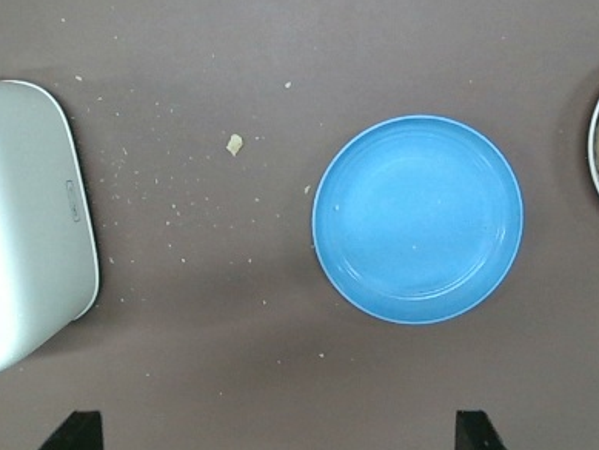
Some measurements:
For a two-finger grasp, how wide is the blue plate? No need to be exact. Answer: ~0.20 m
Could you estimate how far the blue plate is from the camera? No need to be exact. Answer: ~0.58 m
